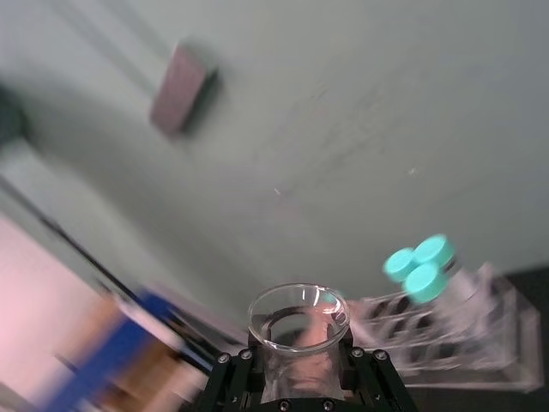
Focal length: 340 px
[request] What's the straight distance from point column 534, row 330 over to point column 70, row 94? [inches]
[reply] The real-world distance between point column 534, row 330 and point column 70, row 94 is approximately 48.8 inches.
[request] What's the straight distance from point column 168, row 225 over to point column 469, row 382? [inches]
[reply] The real-world distance between point column 168, row 225 and point column 469, row 382 is approximately 44.8 inches.
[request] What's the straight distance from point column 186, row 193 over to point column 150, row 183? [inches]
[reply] The real-world distance between point column 186, row 193 and point column 150, row 183 is approximately 6.3 inches.
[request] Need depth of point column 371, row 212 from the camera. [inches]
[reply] Looking through the camera, point column 371, row 212 is about 31.0 inches away.
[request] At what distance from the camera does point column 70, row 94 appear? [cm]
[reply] In camera coordinates, point column 70, row 94 has a depth of 105.0 centimeters.
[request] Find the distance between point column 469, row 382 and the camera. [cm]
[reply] From the viewpoint of this photo, point column 469, row 382 is 31.9 centimeters away.
